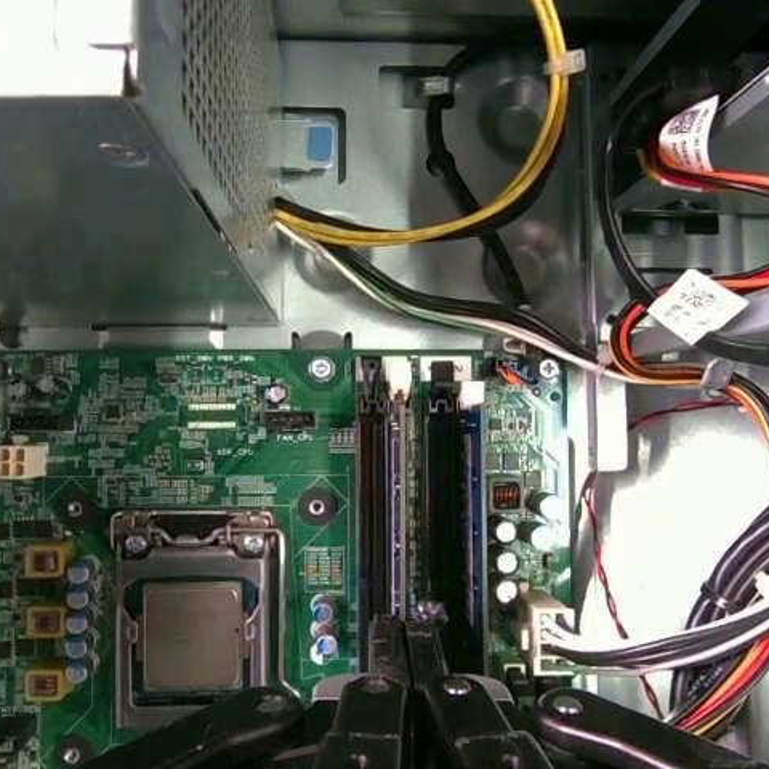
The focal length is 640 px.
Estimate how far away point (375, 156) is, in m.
0.217
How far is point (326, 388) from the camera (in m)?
0.202
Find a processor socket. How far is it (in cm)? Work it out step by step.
Position in the image: (194, 633)
Edge pixels: (191, 582), (191, 694)
Size in pixels = 694 − 582 = 112 px
Real size ≈ 3.4 cm
Distance from the camera = focal length × real size ÷ size in pixels = 640 × 3.4 ÷ 112 = 19.4 cm
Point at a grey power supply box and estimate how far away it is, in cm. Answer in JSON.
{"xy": [32, 210], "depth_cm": 9.3}
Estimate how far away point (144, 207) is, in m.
0.093
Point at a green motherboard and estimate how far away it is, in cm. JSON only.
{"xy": [257, 450], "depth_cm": 20.1}
